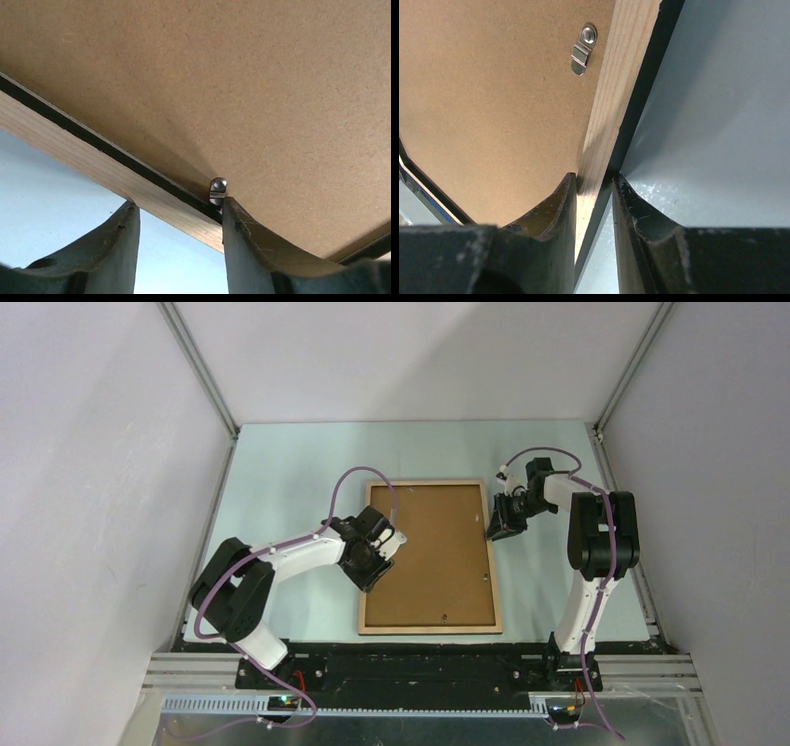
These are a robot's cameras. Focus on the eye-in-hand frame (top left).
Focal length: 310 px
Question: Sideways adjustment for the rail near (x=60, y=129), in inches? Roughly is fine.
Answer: 2 to the left

